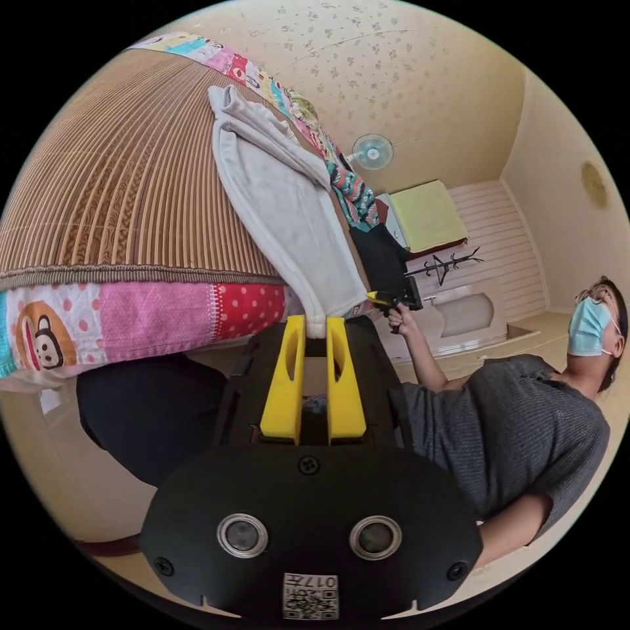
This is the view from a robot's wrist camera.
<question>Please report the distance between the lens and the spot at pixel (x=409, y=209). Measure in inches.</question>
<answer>93.2</answer>
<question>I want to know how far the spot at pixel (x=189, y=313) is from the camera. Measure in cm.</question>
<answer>19.1</answer>
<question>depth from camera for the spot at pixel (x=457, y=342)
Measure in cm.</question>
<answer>281.4</answer>
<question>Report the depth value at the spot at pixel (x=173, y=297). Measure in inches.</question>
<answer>6.8</answer>
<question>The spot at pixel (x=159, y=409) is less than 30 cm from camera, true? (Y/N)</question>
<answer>Y.</answer>
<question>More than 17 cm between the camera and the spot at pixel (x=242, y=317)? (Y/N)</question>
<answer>Y.</answer>
